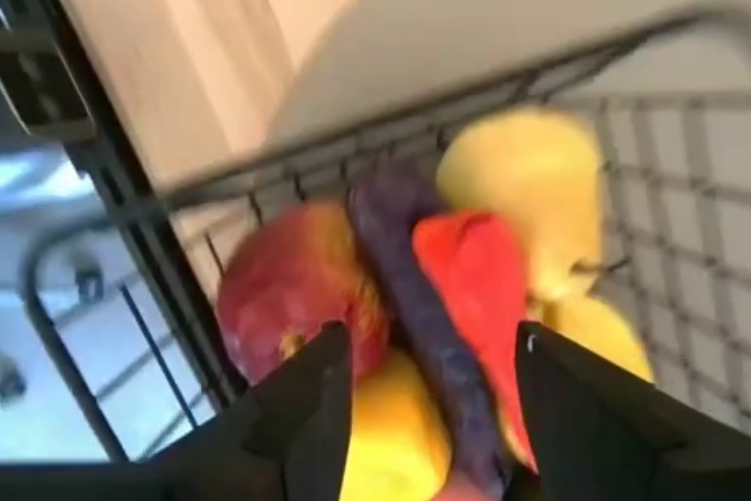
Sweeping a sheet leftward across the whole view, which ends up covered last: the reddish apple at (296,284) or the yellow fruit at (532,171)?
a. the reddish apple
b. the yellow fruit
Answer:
a. the reddish apple
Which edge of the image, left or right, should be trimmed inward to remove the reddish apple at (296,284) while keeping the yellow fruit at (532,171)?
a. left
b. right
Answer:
a. left
